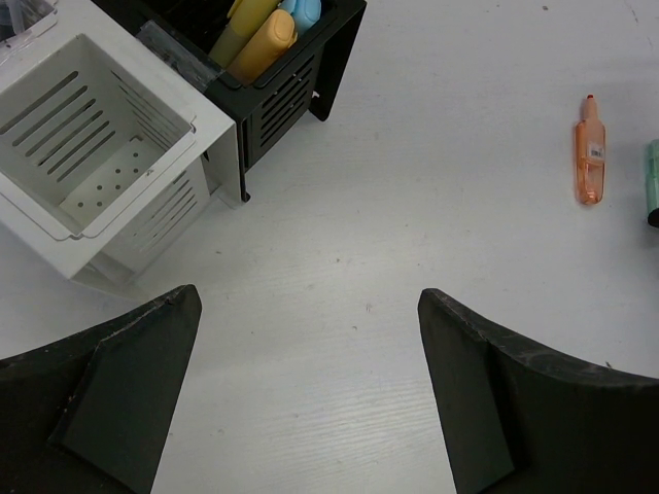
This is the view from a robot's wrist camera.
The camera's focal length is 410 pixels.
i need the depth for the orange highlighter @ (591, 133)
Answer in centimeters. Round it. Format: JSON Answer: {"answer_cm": 38}
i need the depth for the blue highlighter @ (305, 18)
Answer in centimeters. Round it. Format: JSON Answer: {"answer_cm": 22}
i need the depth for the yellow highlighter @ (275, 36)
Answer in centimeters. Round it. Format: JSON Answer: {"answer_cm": 21}
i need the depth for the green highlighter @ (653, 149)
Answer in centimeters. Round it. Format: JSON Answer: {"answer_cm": 40}
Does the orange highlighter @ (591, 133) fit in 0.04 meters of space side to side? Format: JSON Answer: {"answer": true}
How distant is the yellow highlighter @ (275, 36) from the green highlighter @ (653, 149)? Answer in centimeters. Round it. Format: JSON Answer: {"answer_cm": 40}
